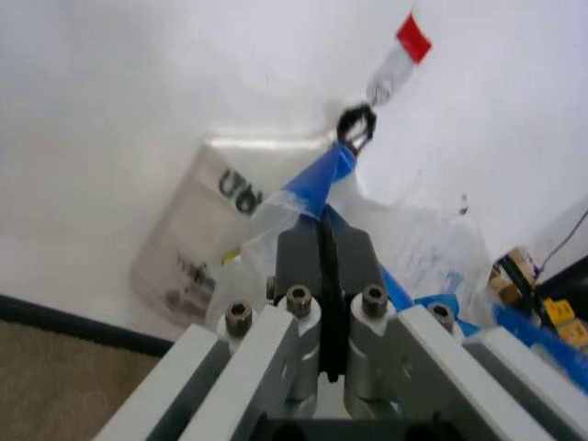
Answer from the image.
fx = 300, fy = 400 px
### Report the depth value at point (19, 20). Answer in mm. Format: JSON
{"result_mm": 293}

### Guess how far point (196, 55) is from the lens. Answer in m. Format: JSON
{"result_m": 0.337}

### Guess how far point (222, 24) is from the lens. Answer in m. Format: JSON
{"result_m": 0.324}

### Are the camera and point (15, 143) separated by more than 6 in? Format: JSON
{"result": true}

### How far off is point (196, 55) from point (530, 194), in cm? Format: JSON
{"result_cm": 62.2}

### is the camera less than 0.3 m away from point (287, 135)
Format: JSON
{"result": false}

